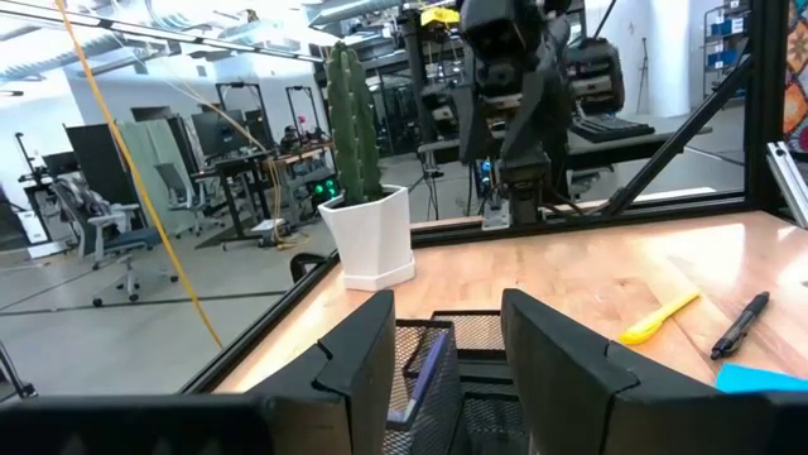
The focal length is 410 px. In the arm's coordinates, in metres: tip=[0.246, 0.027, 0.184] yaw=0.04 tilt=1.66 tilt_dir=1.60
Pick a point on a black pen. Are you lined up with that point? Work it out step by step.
Black pen: pixel (727, 345)
Where the gripper would land if lowered straight down: below the image
Gap right in the image ≈ 0.240 m
Gap up in the image ≈ 0.220 m
Image right, in the arm's axes = (cos(yaw), sin(yaw)) = (cos(0.04), sin(0.04)) = (0.999, 0.040)
Image up, in the arm's axes = (-sin(yaw), cos(yaw)) = (-0.040, 0.999)
Move = gap right × image right + gap up × image up = 0.240 × (0.999, 0.040) + 0.220 × (-0.040, 0.999) = (0.231, 0.229) m
Target = tip + move = (0.246, 0.027) + (0.231, 0.229) = (0.477, 0.256) m
Length of the move = √(0.231² + 0.229²) = 0.325 m
Lined up (within 0.02 m)? 0.325 ≥ 0.02, so no
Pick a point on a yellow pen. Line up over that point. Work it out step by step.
Yellow pen: pixel (644, 329)
Where the gripper would land if lowered straight down: below the image
Gap right in the image ≈ 0.194 m
Gap up in the image ≈ 0.268 m
Image right, in the arm's axes = (cos(yaw), sin(yaw)) = (cos(0.04), sin(0.04)) = (0.999, 0.040)
Image up, in the arm's axes = (-sin(yaw), cos(yaw)) = (-0.040, 0.999)
Move = gap right × image right + gap up × image up = 0.194 × (0.999, 0.040) + 0.268 × (-0.040, 0.999) = (0.183, 0.275) m
Target = tip + move = (0.246, 0.027) + (0.183, 0.275) = (0.429, 0.302) m
Length of the move = √(0.183² + 0.275²) = 0.330 m
Lined up before the move (within 0.02 m)? 0.330 ≥ 0.02, so no
